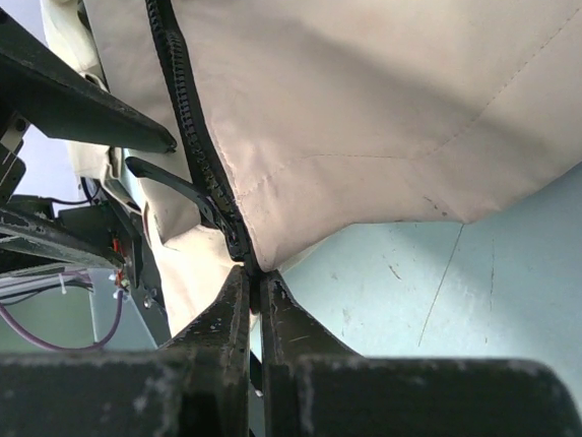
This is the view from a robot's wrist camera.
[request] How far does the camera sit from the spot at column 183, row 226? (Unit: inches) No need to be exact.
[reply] 7
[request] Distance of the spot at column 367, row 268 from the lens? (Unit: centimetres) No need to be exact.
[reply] 18
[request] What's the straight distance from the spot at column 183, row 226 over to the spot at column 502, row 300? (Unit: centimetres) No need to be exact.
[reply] 11
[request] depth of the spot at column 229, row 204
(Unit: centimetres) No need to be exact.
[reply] 14
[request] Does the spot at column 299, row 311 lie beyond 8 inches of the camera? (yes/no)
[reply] No.
